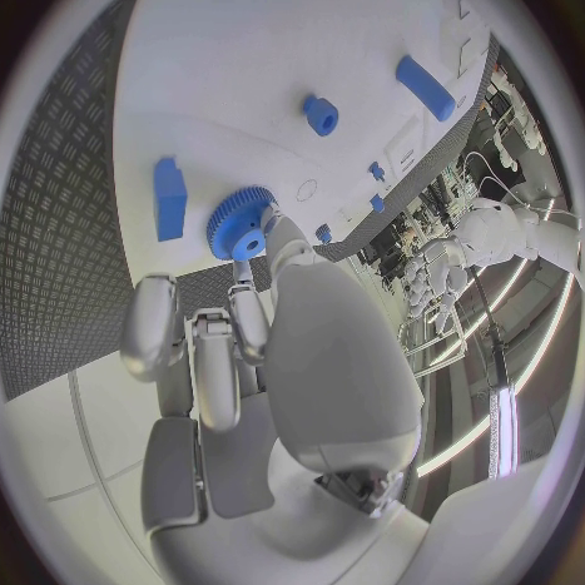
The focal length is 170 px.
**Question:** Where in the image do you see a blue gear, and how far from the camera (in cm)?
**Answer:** <241, 223>, 11.1 cm

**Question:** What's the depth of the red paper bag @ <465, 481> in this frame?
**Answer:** I can't tell, because I don't see any red paper bag.

